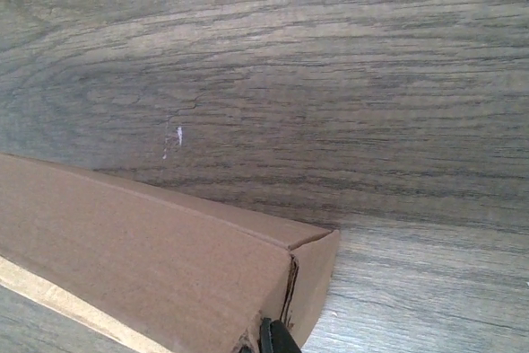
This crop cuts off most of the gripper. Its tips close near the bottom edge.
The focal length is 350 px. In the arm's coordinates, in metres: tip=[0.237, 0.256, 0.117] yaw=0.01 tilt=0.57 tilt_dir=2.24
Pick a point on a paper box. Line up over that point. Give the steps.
Paper box: at (176, 274)
Spot straight below the gripper: (324, 281)
Offset right in the image ~ -0.019 m
Offset up in the image ~ 0.019 m
Image right, in the arm's axes = (cos(yaw), sin(yaw)) = (cos(0.01), sin(0.01)) = (1.000, 0.010)
Image up, in the arm's axes = (-sin(yaw), cos(yaw)) = (-0.010, 1.000)
Move = offset right * image right + offset up * image up = -0.019 * (1.000, 0.010) + 0.019 * (-0.010, 1.000) = (-0.019, 0.019) m
New position = tip + move = (0.237, 0.256) + (-0.019, 0.019) = (0.218, 0.275) m
Distance to move = sqrt((-0.019)**2 + 0.019**2) = 0.027 m
Lined up before moving (within 0.02 m)? 0.027 >= 0.02, so no
